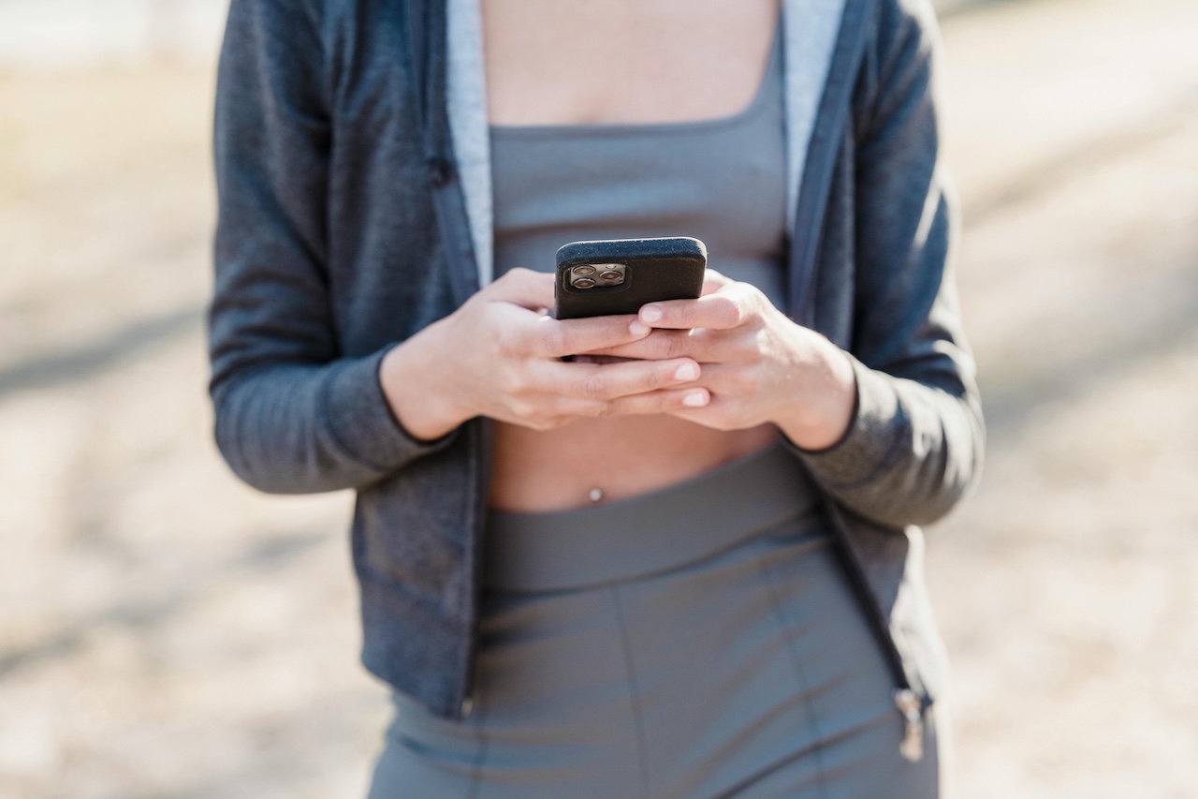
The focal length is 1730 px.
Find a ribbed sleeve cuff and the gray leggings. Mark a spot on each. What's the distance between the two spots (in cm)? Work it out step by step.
Ribbed sleeve cuff: pixel (369, 418), depth: about 98.0 cm
Gray leggings: pixel (667, 658), depth: about 101.1 cm
Difference in the image plane: about 22.1 cm
Depth difference = 101.1 - 98.0 = 3.1 cm
Straight-line distance = sqrt(difference in the image plane^2 + depth difference^2) = sqrt(22.1^2 + 3.1^2) = 22.3 cm
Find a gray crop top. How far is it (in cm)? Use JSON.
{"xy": [650, 187], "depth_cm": 100.1}
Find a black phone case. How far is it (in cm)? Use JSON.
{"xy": [640, 277], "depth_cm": 84.8}
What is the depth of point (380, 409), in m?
0.978
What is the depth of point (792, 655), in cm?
102.4
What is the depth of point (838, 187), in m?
1.026
